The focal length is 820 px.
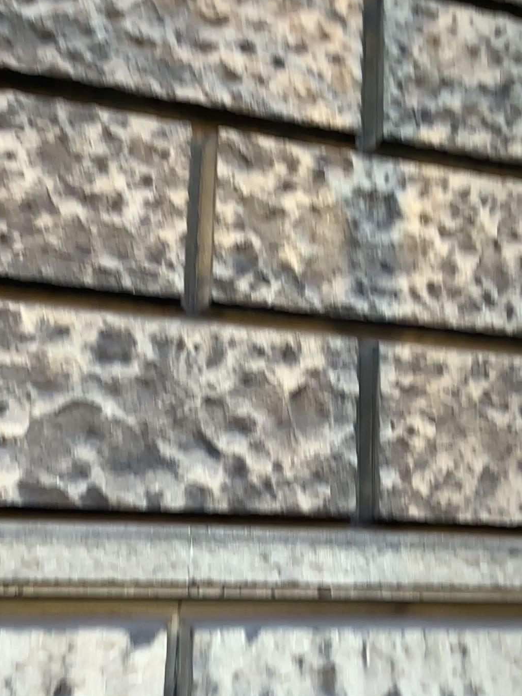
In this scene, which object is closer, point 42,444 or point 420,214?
point 42,444

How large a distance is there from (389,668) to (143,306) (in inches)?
40.9

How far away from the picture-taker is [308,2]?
227cm

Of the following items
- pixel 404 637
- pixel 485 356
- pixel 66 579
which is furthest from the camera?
pixel 485 356

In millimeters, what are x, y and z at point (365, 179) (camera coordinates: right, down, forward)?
(280, -446, 2182)

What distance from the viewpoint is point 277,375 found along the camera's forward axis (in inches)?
78.6

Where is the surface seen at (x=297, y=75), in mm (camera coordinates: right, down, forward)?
(96, -723, 2206)

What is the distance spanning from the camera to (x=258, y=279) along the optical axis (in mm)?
2048

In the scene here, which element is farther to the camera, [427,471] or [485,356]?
[485,356]

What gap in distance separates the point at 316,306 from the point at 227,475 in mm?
486

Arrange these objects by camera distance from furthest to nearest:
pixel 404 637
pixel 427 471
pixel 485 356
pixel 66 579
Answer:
pixel 485 356, pixel 427 471, pixel 404 637, pixel 66 579

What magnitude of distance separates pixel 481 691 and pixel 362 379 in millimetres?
811

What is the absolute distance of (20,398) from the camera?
1.81 m

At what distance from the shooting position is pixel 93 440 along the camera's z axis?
1838mm

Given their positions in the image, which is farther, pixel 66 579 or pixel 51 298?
pixel 51 298

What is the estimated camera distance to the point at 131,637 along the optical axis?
178 centimetres

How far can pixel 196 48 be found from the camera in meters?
2.15

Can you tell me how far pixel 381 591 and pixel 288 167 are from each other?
3.56ft

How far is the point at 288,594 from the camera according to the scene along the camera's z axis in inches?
73.1

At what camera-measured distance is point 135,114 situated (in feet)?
6.79

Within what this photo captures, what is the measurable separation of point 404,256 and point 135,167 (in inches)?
28.5

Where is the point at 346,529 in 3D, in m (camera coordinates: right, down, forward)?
(0.21, 0.44, 1.94)

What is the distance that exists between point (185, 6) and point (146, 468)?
1198 mm
